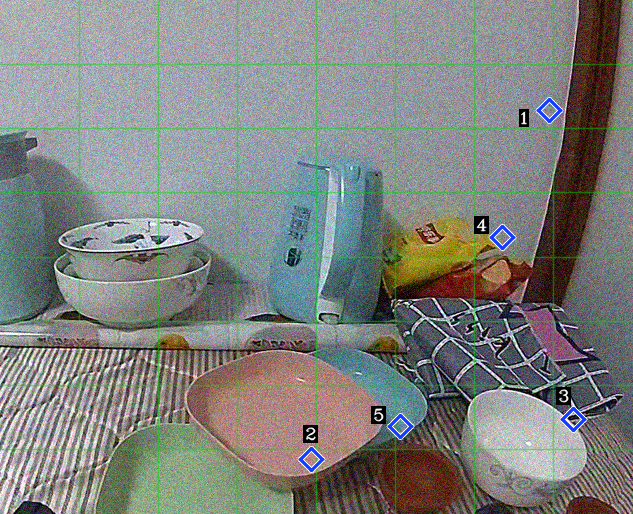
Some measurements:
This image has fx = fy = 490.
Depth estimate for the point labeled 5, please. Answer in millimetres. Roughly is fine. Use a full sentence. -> In this image, the depth of the point labeled 5 is roughly 441 mm.
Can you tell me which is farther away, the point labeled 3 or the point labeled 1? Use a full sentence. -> In this photo, of the point labeled 3 and the point labeled 1, the more distant one is the point labeled 1.
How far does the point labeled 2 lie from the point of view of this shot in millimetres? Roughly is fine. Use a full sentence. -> The range from the camera to the point labeled 2 is 351 mm.
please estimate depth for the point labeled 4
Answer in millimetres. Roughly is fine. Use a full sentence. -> Looking through the camera, the point labeled 4 is about 813 mm away.
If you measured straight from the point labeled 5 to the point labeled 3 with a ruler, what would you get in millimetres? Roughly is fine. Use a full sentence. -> The Euclidean distance from the point labeled 5 to the point labeled 3 measures 245 mm.
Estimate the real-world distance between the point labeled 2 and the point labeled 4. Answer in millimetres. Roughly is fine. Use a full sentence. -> The distance of the point labeled 2 from the point labeled 4 is about 599 mm.
